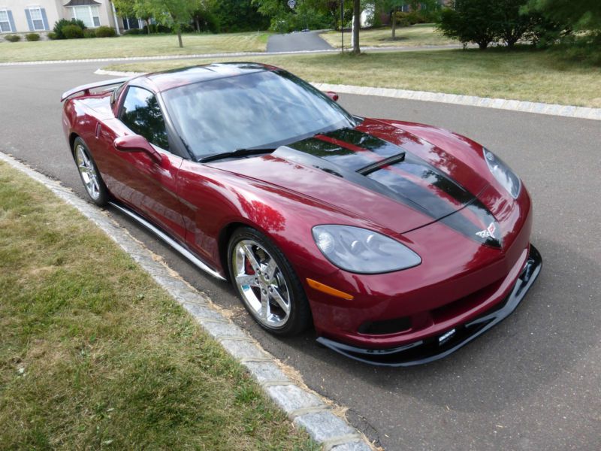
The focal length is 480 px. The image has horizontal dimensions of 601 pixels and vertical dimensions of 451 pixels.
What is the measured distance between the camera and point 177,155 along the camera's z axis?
10.8 feet

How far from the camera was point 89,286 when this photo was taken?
325 centimetres

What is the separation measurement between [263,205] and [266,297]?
0.57m

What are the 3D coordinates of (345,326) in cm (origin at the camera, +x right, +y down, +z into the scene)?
(23, 50, 241)

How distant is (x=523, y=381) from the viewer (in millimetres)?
2402

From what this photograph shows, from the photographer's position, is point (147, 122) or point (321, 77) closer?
point (147, 122)

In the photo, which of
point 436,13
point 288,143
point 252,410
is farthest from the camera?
point 436,13

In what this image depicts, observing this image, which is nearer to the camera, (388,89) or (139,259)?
(139,259)

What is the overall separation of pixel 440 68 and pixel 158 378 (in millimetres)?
12289

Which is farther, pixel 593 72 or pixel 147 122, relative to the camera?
pixel 593 72

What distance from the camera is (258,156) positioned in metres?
3.17

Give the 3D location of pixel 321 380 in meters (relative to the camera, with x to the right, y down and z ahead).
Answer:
(0.11, 0.81, 2.54)

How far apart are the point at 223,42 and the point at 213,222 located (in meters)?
31.8

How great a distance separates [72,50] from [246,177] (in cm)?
3060

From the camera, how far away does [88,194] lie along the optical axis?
17.0ft

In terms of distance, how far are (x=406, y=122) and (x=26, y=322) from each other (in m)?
3.18

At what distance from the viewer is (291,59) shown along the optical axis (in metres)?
16.8

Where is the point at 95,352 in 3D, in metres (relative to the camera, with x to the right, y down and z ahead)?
(-1.12, 0.69, 2.65)

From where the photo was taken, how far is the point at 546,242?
3.65 meters

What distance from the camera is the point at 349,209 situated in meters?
2.59

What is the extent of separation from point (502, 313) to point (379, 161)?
45.1 inches

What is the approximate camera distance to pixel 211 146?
3260mm

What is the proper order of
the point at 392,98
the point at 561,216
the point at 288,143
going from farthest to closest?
the point at 392,98 > the point at 561,216 > the point at 288,143
